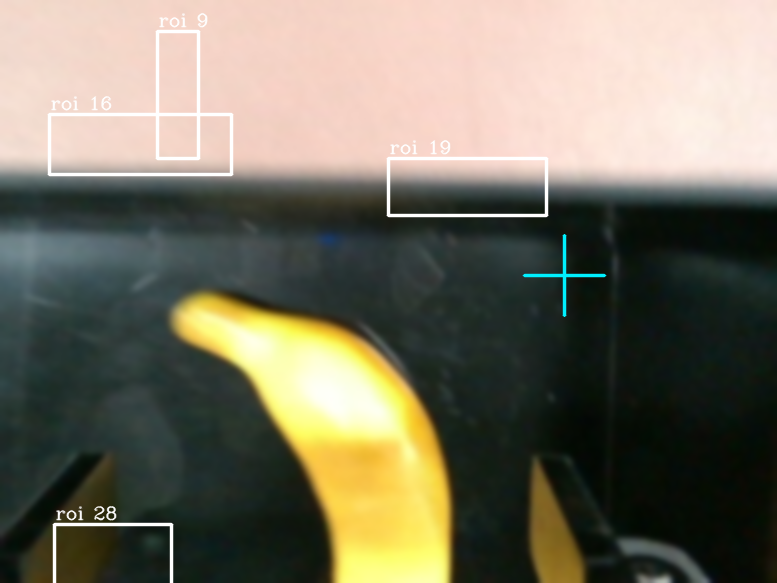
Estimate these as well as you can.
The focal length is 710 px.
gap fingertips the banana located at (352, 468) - 1.2in
